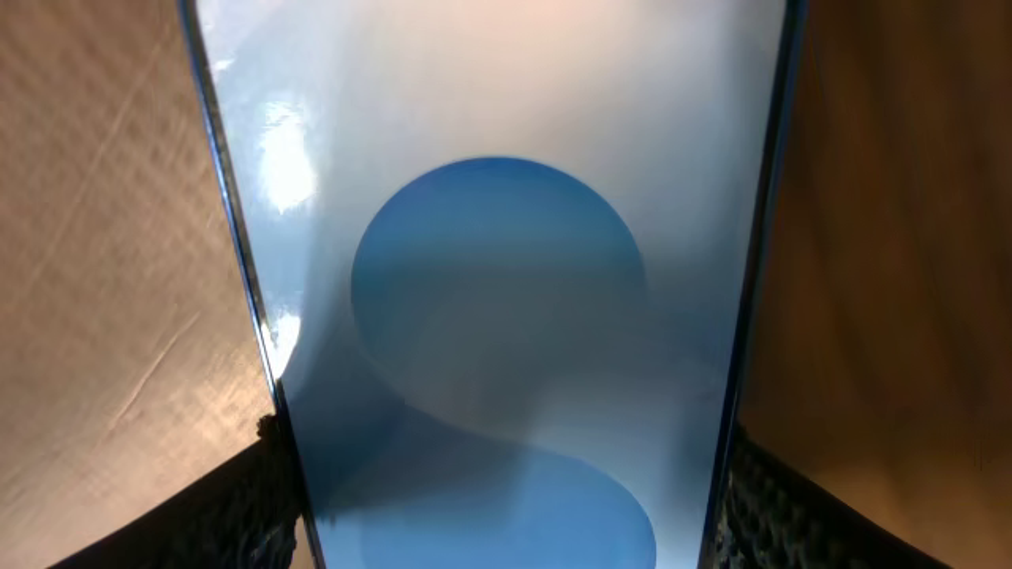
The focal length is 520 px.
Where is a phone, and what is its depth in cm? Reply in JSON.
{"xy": [497, 158], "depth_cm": 7.1}
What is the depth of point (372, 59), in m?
0.067
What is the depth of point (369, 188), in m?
0.073
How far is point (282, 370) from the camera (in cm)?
8.2
